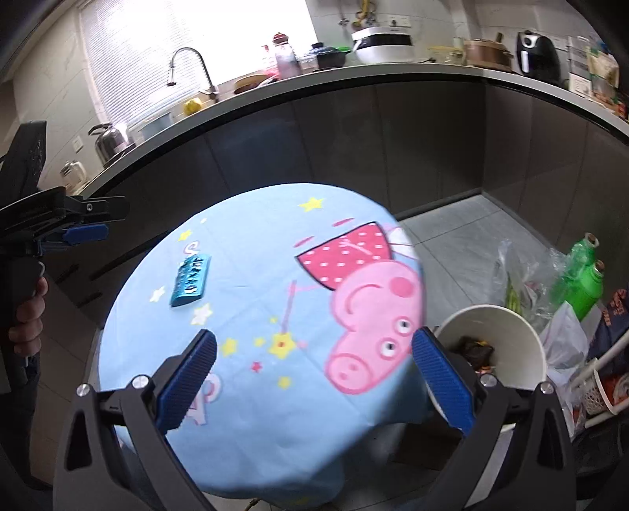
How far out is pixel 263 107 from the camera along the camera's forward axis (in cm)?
73.2

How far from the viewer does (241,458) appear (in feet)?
0.517

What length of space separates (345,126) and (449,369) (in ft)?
3.164

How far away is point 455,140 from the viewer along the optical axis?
97.4 centimetres

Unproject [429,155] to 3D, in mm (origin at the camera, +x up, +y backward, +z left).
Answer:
(518, -1009, -560)

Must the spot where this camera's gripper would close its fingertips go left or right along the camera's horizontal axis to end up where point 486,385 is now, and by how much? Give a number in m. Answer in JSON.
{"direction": "right", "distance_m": 0.057}

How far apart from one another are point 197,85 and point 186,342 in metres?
1.400

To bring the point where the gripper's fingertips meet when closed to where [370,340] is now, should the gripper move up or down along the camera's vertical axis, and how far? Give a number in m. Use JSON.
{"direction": "down", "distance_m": 0.039}

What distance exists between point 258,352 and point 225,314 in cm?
7.9

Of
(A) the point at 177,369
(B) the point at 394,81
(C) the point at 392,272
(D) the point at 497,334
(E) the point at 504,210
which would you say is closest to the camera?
(A) the point at 177,369

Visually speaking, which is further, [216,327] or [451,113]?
[451,113]

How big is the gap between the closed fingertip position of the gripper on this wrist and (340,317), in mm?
125

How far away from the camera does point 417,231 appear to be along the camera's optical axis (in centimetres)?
114.3

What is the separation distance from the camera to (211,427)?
0.603 ft

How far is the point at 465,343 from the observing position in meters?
0.359

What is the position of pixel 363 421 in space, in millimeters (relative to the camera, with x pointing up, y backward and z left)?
(-135, -170, -40)

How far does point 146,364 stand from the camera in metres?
0.254

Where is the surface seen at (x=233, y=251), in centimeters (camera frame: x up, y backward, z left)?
(1.7, -39.0, 13.7)

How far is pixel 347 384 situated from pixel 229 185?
2.923 ft

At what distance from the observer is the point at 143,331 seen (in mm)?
304

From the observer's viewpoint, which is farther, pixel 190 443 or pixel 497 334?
pixel 497 334

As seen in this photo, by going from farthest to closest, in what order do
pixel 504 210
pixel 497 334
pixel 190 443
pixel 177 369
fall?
pixel 504 210 > pixel 497 334 > pixel 190 443 > pixel 177 369

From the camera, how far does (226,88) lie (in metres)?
1.027

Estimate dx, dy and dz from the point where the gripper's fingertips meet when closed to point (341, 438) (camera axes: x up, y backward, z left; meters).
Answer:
(-0.111, -0.033, -0.020)

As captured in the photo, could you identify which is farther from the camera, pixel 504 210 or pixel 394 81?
pixel 504 210

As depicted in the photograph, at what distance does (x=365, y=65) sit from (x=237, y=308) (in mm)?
948

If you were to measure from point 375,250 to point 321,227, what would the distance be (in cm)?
10.3
